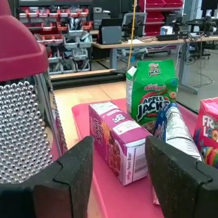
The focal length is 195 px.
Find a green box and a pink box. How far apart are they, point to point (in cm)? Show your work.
Green box: pixel (152, 88), depth ≈ 31.7 cm
Pink box: pixel (118, 140), depth ≈ 24.6 cm
Gap in the image plane ≈ 9.7 cm
Depth gap = 31.7 - 24.6 = 7.1 cm
Distance = √(gap in the image plane² + depth gap²) = √(9.7² + 7.1²) = 12.0 cm
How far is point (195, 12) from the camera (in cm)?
500.2
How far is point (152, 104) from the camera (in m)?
0.325
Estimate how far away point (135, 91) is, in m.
0.316
